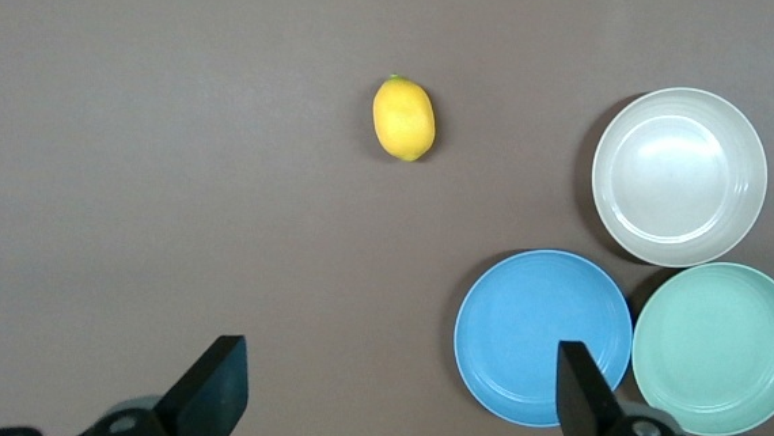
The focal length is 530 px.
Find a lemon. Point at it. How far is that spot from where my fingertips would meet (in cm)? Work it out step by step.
Where the fingertips would meet: at (403, 366), depth ≈ 16.4 cm
Lemon: at (402, 106), depth ≈ 52.5 cm
Ahead = object depth − fingertip depth = 52.5 − 16.4 = 36.1 cm
Right of the fingertips ≈ -2.3 cm
Down from the fingertips ≈ -12.3 cm
Total distance = √(ahead² + right² + down²) = √(36.1² + (-2.3)² + (-12.3)²) = 38.2 cm
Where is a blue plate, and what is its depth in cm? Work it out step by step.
Location: (542, 298)
Opposite edges: (466, 383), (616, 287)
Size in pixels = √((616 − 466)² + (383 − 287)²) = 178 px
Actual size ≈ 19.5 cm
Distance = focal length × actual size / size in pixels = 530 × 19.5 / 178 = 58.1 cm
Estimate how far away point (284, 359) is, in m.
0.59
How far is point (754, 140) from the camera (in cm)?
57.5
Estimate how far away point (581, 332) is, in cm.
58.9
